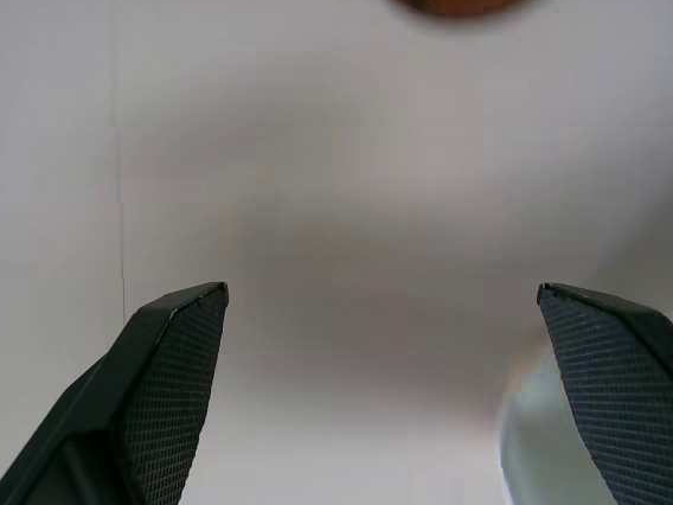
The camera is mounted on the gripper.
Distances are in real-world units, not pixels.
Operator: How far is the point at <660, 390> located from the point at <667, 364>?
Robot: 0.4 centimetres.
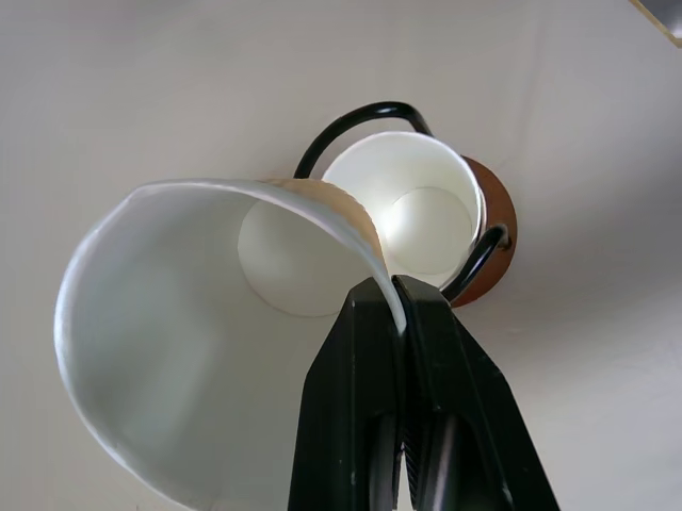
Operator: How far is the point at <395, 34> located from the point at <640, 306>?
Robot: 23.2 centimetres.
